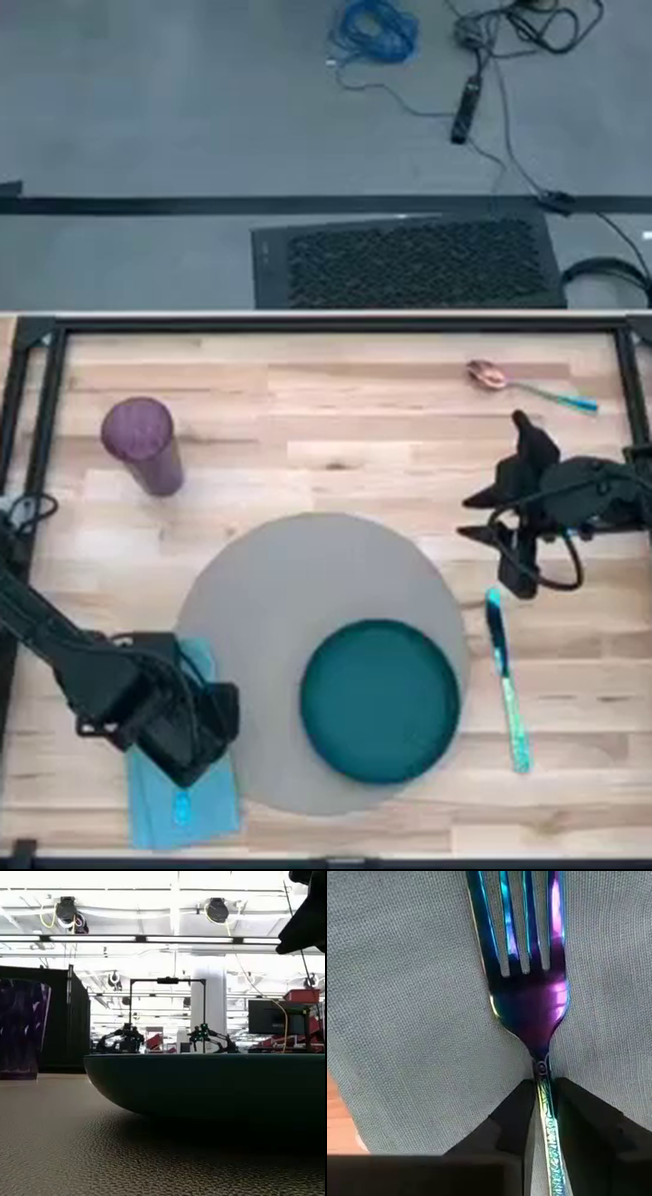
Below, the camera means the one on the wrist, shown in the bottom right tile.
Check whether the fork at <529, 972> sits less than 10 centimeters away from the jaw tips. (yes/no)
yes

